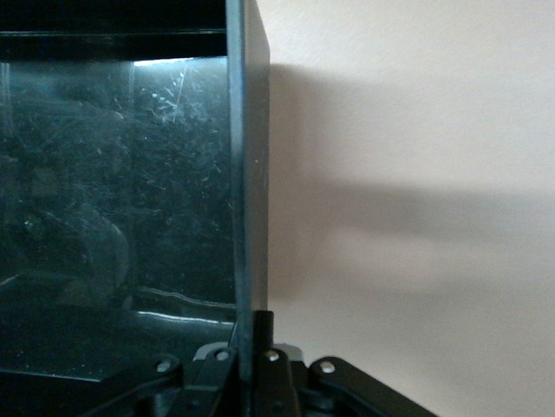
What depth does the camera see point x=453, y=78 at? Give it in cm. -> 19.9 cm from the camera.
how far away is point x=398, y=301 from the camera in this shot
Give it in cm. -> Close to 23.5 cm.
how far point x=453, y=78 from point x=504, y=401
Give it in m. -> About 0.227 m, straight-line.
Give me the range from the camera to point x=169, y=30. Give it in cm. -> I'd estimate 17.2 cm.
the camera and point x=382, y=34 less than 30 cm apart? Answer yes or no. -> Yes.
